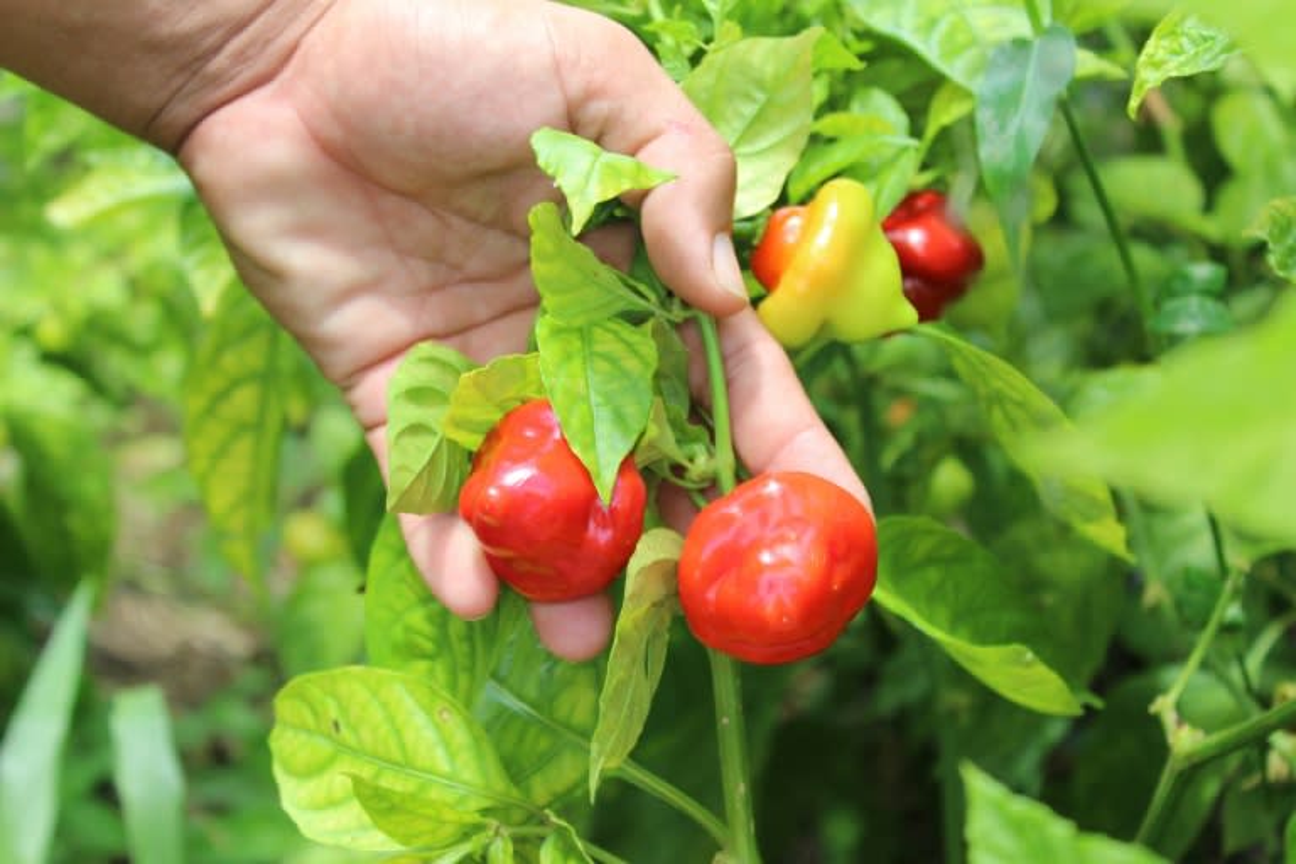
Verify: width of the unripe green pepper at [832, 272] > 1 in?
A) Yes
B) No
A
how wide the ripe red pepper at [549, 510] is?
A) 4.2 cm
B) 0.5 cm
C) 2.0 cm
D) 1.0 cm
A
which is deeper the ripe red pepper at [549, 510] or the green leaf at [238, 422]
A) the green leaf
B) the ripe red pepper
A
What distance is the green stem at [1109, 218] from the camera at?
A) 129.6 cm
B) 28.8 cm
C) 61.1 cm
C
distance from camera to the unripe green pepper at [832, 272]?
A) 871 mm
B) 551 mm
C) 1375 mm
B
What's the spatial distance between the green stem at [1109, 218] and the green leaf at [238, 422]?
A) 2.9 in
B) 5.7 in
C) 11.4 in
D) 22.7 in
C
